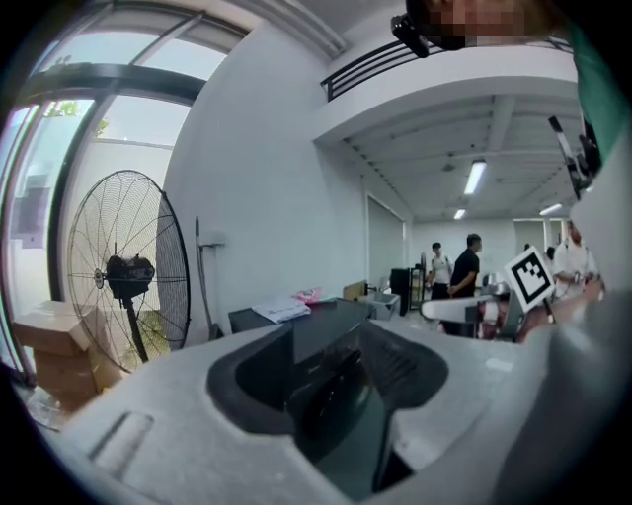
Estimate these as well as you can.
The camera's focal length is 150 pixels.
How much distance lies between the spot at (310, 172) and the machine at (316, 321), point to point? 4.5 feet
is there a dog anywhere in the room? no, no dog in view
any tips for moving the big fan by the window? switch it off and let the blades stop, then move it by its stand rather than the wire cage.
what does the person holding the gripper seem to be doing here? maybe testing or demonstrating a handheld gripper
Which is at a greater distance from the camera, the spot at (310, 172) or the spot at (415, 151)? the spot at (415, 151)
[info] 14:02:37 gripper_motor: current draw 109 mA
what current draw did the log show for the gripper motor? 109 mA
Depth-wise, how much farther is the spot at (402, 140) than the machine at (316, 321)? 3.2 feet
